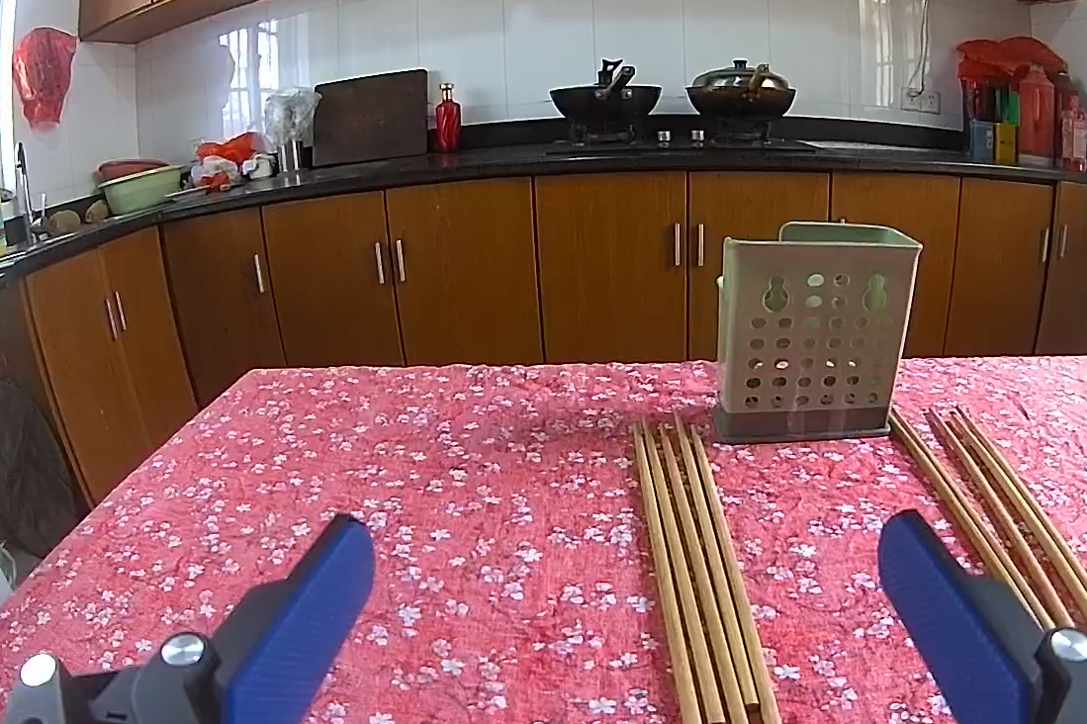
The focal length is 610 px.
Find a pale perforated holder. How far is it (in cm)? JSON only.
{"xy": [816, 307], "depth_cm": 38.9}
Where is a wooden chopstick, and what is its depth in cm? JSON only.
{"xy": [717, 511], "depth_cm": 34.4}
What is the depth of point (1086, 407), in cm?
44.9
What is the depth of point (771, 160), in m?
1.475
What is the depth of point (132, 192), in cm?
154.7
